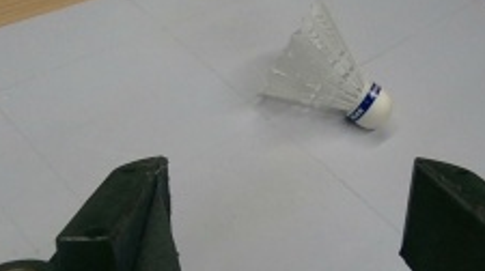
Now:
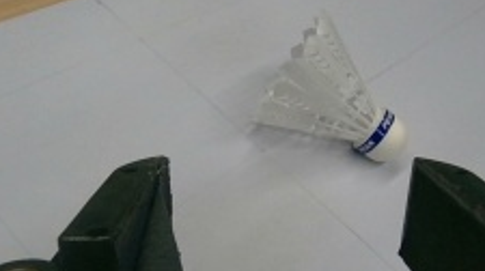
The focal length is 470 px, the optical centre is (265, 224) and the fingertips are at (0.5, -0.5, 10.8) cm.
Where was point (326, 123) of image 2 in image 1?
[323, 94]
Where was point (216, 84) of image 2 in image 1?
[228, 65]
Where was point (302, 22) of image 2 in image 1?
[303, 13]
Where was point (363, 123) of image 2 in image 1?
[354, 95]
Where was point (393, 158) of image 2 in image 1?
[379, 123]
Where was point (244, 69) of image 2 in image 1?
[253, 52]
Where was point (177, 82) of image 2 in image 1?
[194, 63]
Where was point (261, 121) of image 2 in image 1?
[266, 92]
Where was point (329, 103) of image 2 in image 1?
[325, 78]
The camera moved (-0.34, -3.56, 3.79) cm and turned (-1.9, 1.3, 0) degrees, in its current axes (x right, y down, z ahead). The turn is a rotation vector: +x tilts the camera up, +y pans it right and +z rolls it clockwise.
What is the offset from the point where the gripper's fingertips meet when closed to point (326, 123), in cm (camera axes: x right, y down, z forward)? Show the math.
Match in image 1: (323, 94)
Lens distortion: small
Without the rotation = (323, 94) rotated by (1.9, -1.3, 0) degrees = (313, 77)
Disparity in y = 77 − 123 = -46 px
Pixels from centre = 77 − 224 = -147 px
Depth = (focal length × move down − pixels from centre × move ahead) ÷ disparity = (470 × (-3.56) − (-147) × 3.79) ÷ (-46) = (-1673.2 − (-557.13)) ÷ (-46) = -1116.07 ÷ (-46) = 24.3 cm
Right of the camera = (x − centre x) × depth ÷ focal length = (326 − 265) × 24.3 ÷ 470 = 3.2 cm
Down from the camera = (y − centre y) × depth ÷ focal length = (123 − 224) × 24.3 ÷ 470 = -5.2 cm
Offset = (right, down, depth) − fingertips = (3.2, -5.2, 24.3) − (0.5, -0.5, 10.8) = (2.7, -4.7, 13.5) cm
Is that point where the fingertips would close? no
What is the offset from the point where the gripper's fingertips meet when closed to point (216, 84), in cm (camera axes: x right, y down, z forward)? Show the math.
Match in image 1: (228, 65)
Lens distortion: small
Without the rotation = (228, 65) rotated by (1.9, -1.3, 0) degrees = (217, 47)
Disparity in y = 47 − 84 = -37 px
Pixels from centre = 47 − 224 = -177 px
Depth = (focal length × move down − pixels from centre × move ahead) ÷ disparity = (470 × (-3.56) − (-177) × 3.79) ÷ (-37) = (-1673.2 − (-670.83)) ÷ (-37) = -1002.37 ÷ (-37) = 27.1 cm
Right of the camera = (x − centre x) × depth ÷ focal length = (216 − 265) × 27.1 ÷ 470 = -2.8 cm
Down from the camera = (y − centre y) × depth ÷ focal length = (84 − 224) × 27.1 ÷ 470 = -8.1 cm
Offset = (right, down, depth) − fingertips = (-2.8, -8.1, 27.1) − (0.5, -0.5, 10.8) = (-3.3, -7.6, 16.3) cm
Is that point where the fingertips would close? no
